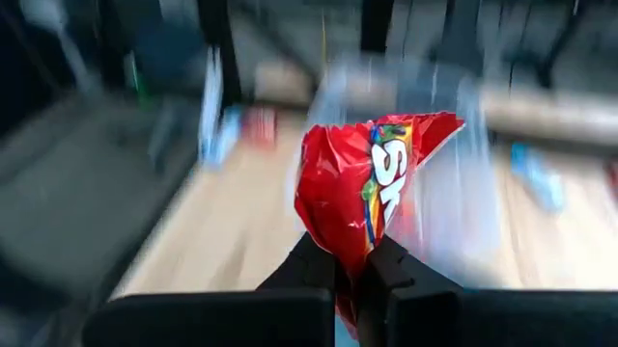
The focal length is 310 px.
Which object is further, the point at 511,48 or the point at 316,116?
the point at 511,48

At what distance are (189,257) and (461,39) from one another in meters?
0.475

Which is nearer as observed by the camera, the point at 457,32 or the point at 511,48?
the point at 457,32

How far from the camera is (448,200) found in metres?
0.470

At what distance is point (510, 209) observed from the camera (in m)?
0.457

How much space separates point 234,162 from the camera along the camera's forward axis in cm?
52.2

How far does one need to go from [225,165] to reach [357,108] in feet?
0.761

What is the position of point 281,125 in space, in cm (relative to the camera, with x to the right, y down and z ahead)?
(-6.3, -9.0, 58.6)

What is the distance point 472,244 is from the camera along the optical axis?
41.9cm

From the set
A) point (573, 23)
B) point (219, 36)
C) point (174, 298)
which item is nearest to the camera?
point (174, 298)

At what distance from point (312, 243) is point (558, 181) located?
0.568 m

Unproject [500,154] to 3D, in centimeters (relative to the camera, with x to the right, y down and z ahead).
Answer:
(31.7, -3.3, 53.3)

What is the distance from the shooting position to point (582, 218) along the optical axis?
0.447 m

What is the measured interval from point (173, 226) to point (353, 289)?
1.365 feet

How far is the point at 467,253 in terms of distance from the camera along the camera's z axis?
1.343 ft

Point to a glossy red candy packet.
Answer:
(372, 183)

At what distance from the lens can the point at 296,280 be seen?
6.3cm

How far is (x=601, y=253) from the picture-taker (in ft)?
1.343
